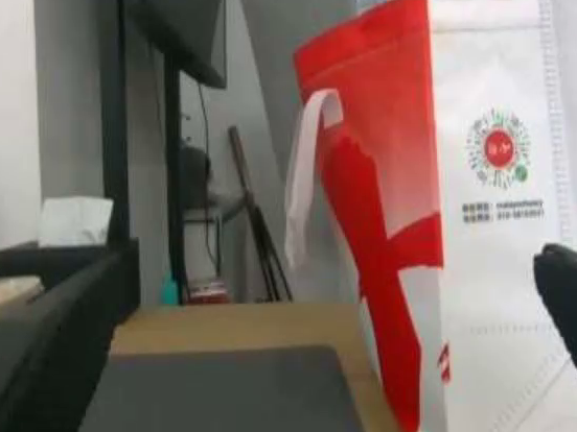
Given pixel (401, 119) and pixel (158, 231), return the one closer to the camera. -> Pixel (401, 119).
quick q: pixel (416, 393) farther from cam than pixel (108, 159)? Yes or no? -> No.
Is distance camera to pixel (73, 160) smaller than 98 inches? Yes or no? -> Yes.
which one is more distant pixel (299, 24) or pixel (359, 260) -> Pixel (299, 24).
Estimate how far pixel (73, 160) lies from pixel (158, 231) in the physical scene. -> 19.6 inches.
